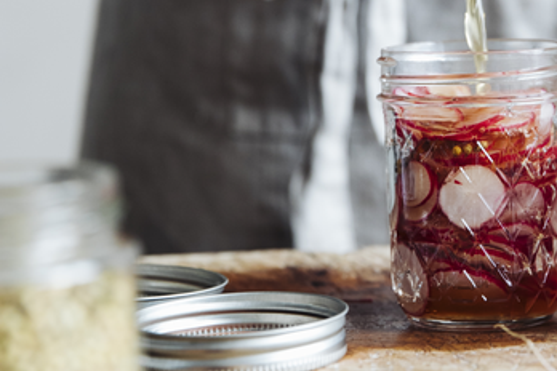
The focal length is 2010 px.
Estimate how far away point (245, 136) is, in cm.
124.4
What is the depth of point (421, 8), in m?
1.25
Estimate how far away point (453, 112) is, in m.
0.91
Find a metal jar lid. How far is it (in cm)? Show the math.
Location: (242, 335)
Endpoints: (141, 339), (344, 330)
Size in the image = √((344 − 141)² + (339 − 330)²) = 203 px
Physical size ≈ 8.5 cm
Distance from the camera = focal length × physical size / size in the image = 2010 × 8.5 / 203 = 84.2 cm
